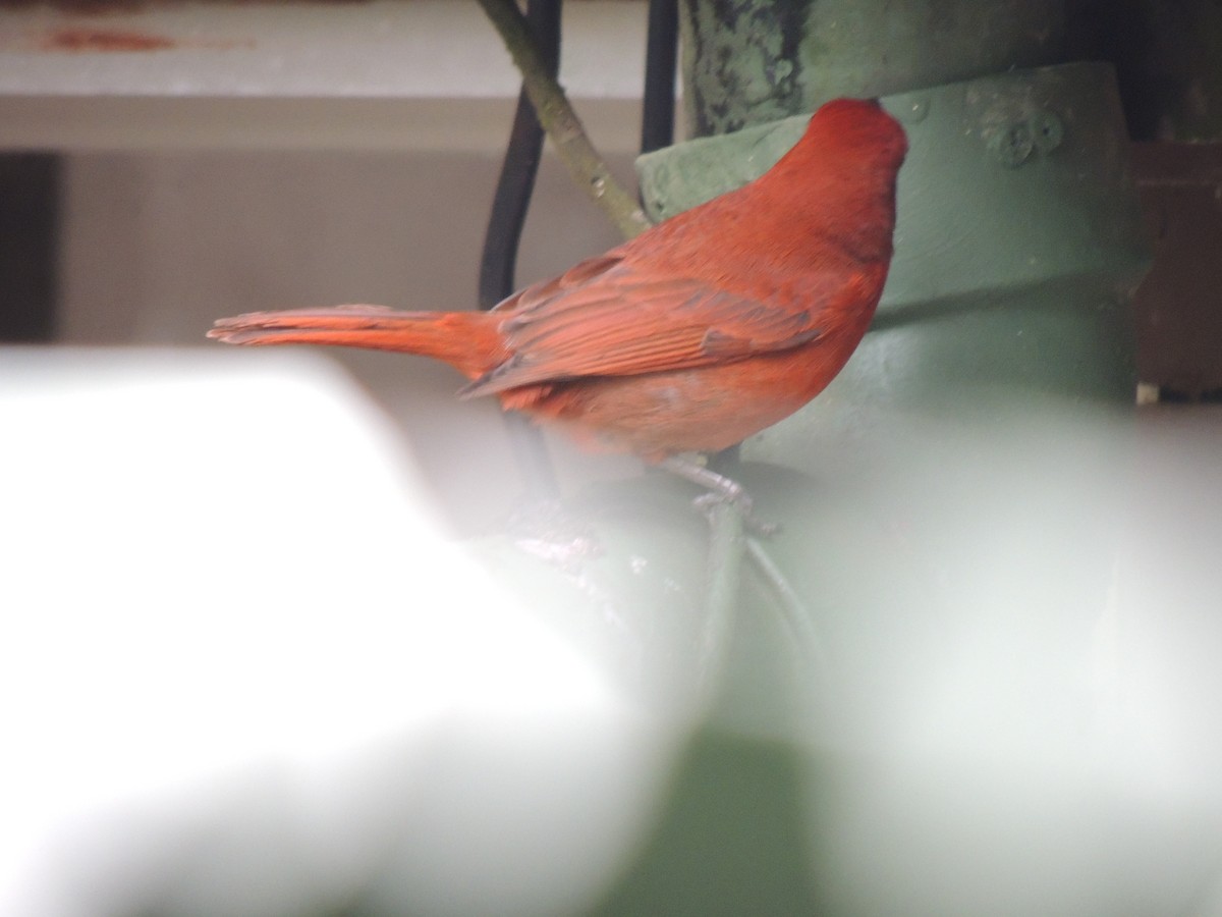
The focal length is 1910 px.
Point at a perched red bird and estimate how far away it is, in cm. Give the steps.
Location: (673, 305)
Edge pixels: (209, 334), (888, 240)
Size in the image = √((888 − 209)² + (334 − 240)²) = 685 px
Physical size ≈ 16.5 cm
Depth = focal length × physical size ÷ size in the image = 1910 × 16.5 ÷ 685 = 46.0 cm
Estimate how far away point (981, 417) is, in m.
0.464
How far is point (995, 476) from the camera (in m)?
0.468
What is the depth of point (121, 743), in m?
0.325
